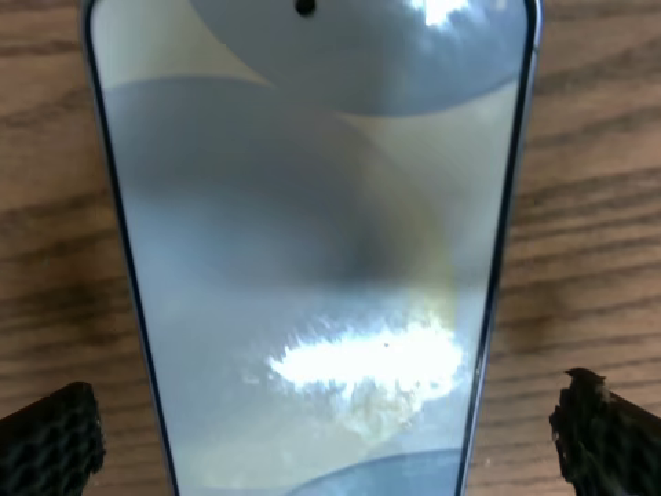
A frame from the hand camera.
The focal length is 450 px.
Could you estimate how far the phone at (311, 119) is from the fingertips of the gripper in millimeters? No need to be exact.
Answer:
59
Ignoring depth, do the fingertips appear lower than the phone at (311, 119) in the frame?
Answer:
yes
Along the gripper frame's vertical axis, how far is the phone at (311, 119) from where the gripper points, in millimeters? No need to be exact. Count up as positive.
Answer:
58
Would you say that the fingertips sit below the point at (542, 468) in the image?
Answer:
no
